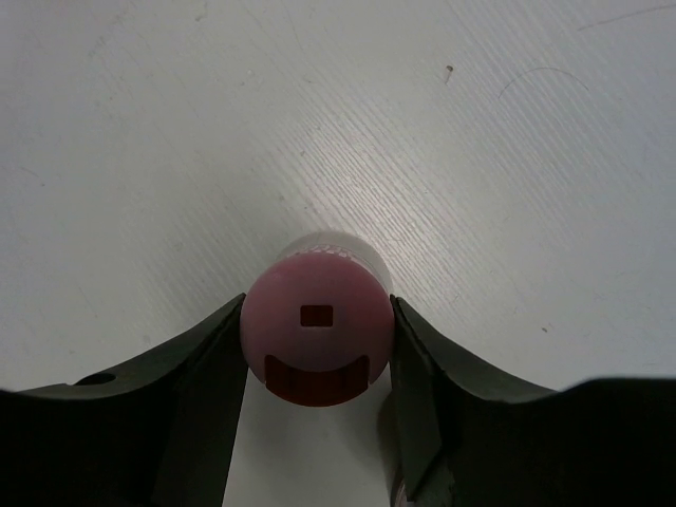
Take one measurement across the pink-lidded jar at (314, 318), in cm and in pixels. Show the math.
Real span ~ 4.5 cm
Opposite edges: (241, 318), (393, 318)
Span in pixels = 393 - 241 = 152 px
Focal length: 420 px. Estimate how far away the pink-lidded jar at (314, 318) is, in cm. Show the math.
Distance from the camera = focal length * real span / span in pixels = 420 * 4.5 / 152 = 12.4 cm
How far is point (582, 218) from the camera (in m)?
0.227
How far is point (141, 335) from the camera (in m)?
0.232
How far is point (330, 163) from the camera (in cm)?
22.8
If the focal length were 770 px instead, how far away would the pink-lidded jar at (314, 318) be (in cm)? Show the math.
Distance from the camera = focal length * real span / span in pixels = 770 * 4.5 / 152 = 22.8 cm
